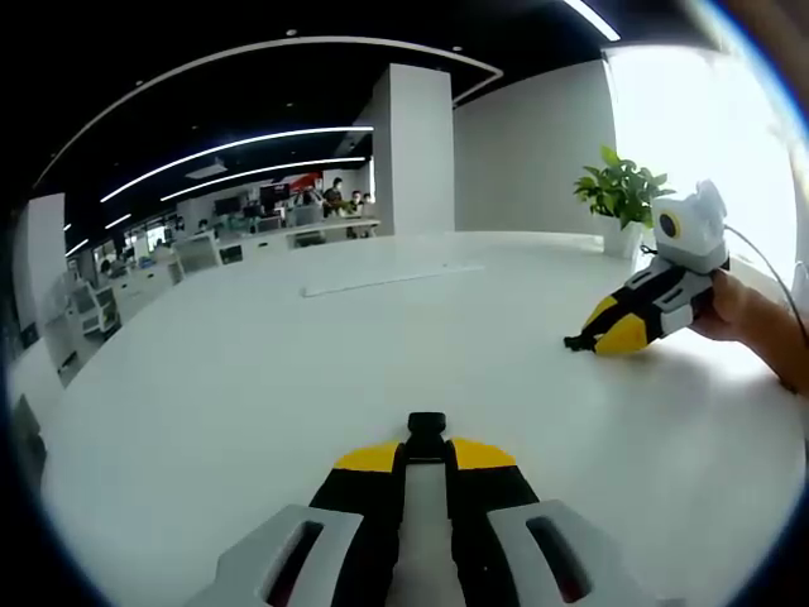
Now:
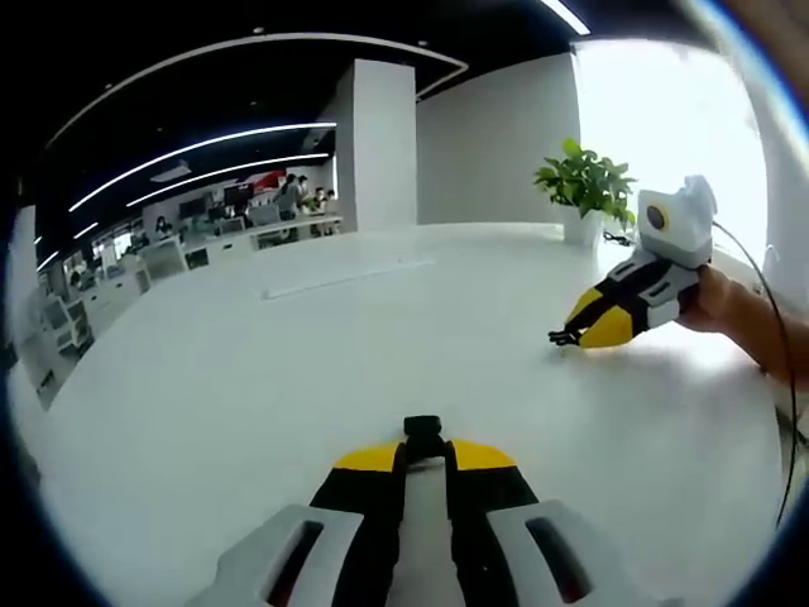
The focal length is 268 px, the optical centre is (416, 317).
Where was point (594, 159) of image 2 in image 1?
[634, 169]
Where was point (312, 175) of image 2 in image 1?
[349, 178]
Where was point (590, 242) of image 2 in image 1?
[630, 254]
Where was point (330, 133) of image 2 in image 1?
[367, 137]
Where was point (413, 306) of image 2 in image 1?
[453, 314]
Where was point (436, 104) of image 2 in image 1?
[472, 110]
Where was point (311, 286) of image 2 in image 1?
[346, 287]
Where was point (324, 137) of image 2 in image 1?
[360, 141]
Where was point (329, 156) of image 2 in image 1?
[366, 160]
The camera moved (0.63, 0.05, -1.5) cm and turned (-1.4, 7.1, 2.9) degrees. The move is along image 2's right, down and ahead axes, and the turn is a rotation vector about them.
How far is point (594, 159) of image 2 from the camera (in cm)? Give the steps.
Same point in image 1: (634, 169)
Lens distortion: too large to triangulate
Depth ≈ 60.7 cm
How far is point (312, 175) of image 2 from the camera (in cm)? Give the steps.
Same point in image 1: (349, 178)
Lens distortion: too large to triangulate
Depth ≈ 453.5 cm
